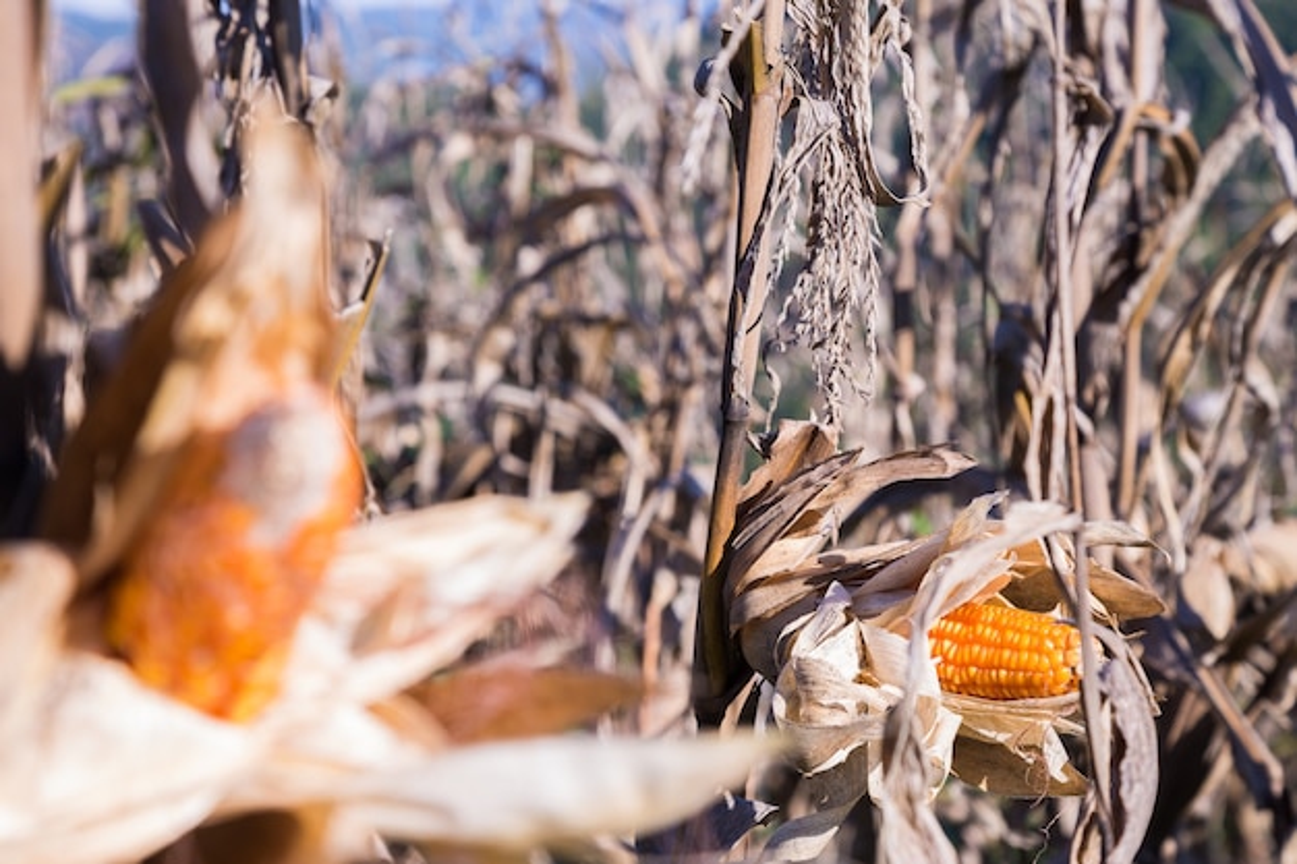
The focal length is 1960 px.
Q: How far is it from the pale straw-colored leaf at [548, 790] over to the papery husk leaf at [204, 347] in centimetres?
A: 18.3 centimeters
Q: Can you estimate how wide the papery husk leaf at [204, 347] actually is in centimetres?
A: 6.2 centimeters
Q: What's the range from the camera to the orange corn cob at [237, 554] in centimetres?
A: 65.7 centimeters
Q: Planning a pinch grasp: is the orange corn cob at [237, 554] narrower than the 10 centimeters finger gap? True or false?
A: true
